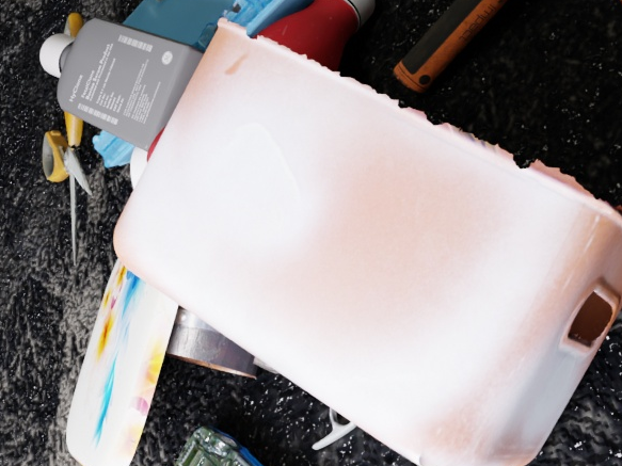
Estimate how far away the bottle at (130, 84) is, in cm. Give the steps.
Edges: (46, 38), (177, 103)
Actual size parallel to the image plane ≈ 11.5 cm
Size in the image = √((177 − 46)² + (103 − 38)²) = 146 px
Focal length ≈ 980 px
Depth = focal length × actual size ÷ size in the image = 980 × 11.5 ÷ 146 = 77.2 cm
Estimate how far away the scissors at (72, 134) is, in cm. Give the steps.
Edges: (65, 19), (75, 263)
Actual size parallel to the image plane ≈ 22.0 cm
Size in the image = √((75 − 65)² + (263 − 19)²) = 244 px
Depth = focal length × actual size ÷ size in the image = 980 × 22.0 ÷ 244 = 88.4 cm
